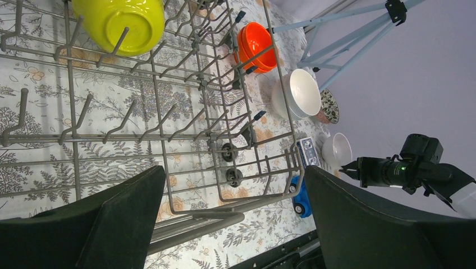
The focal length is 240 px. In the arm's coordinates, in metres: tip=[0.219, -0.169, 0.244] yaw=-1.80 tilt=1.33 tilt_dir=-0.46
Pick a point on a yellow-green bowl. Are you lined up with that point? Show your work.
Yellow-green bowl: pixel (111, 15)
Where the gripper would land if it went straight down: (113, 199)
Error right in the image ≈ -0.065 m
Error up in the image ≈ 0.195 m
Image right, in the arm's axes = (cos(yaw), sin(yaw)) = (cos(-1.80), sin(-1.80)) = (-0.227, -0.974)
Image up, in the arm's axes = (-sin(yaw), cos(yaw)) = (0.974, -0.227)
Move = error right × image right + error up × image up = -0.065 × (-0.227, -0.974) + 0.195 × (0.974, -0.227) = (0.205, 0.019) m
New position = tip + move = (0.219, -0.169) + (0.205, 0.019) = (0.424, -0.150) m
Length of the move = √(0.205² + 0.019²) = 0.206 m
Lined up (within 0.02 m)? 0.206 ≥ 0.02, so no
